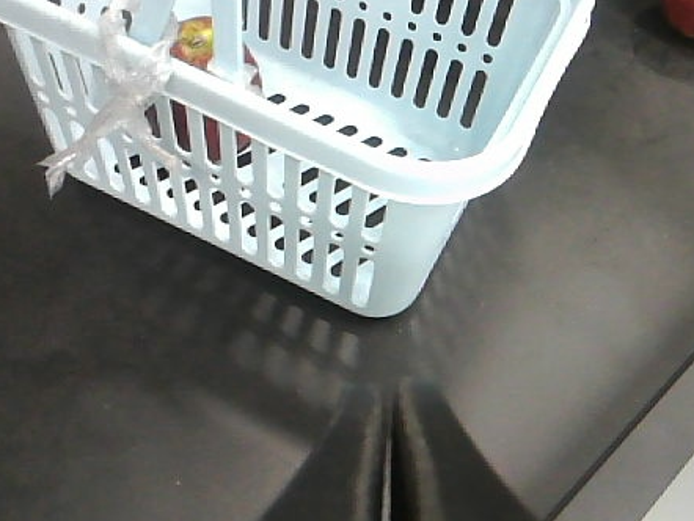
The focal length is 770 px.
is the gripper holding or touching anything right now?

no, nothing

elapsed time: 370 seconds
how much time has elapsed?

370 seconds have elapsed.

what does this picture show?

a pale blue plastic basket with something red and yellow that looks like an apple inside, sitting on a dark surface.

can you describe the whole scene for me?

a light blue plastic basket with slotted sides sits on a dark, slightly worn surface, with a red and yellow apple-like fruit inside and a piece of clear plastic wrapped around its rim. part of a red object peeks in at the top right corner. the blurry dark tips of the gripper show at the bottom.

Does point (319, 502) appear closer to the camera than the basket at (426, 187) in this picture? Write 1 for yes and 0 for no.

1

